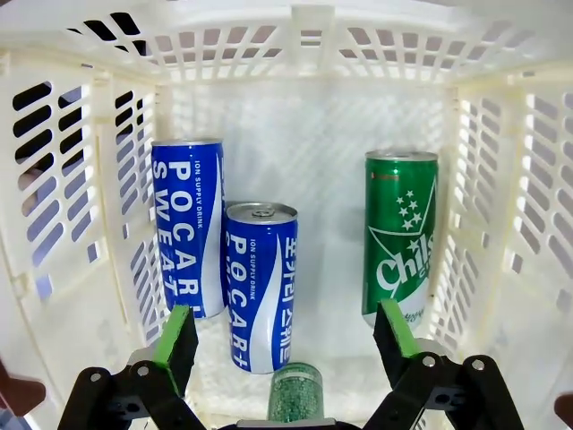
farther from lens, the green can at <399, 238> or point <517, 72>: the green can at <399, 238>
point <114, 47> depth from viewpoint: 12.2 cm
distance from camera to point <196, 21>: 10.5 cm
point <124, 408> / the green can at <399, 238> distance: 17.5 cm
